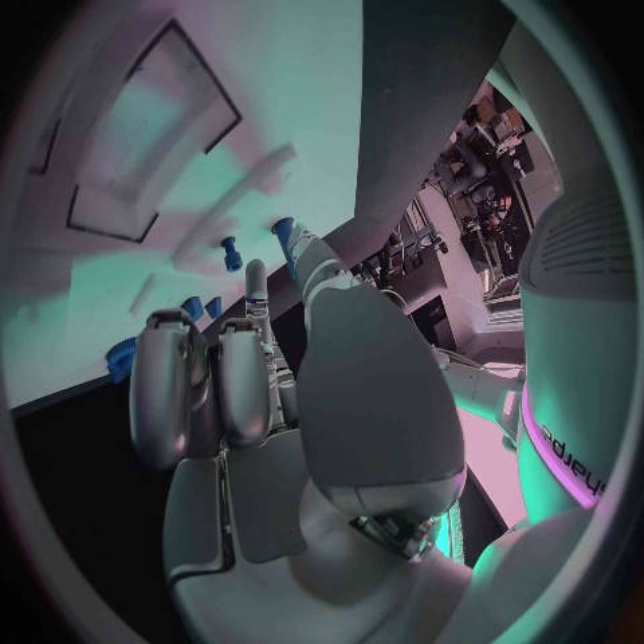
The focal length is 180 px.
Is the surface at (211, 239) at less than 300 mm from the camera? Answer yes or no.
yes
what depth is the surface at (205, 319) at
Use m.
around 0.255 m
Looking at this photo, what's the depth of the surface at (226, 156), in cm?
around 7.0 cm
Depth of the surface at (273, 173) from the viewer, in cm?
around 9.6 cm
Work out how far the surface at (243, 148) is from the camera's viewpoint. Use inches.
around 2.9 in
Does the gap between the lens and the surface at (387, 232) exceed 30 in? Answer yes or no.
no
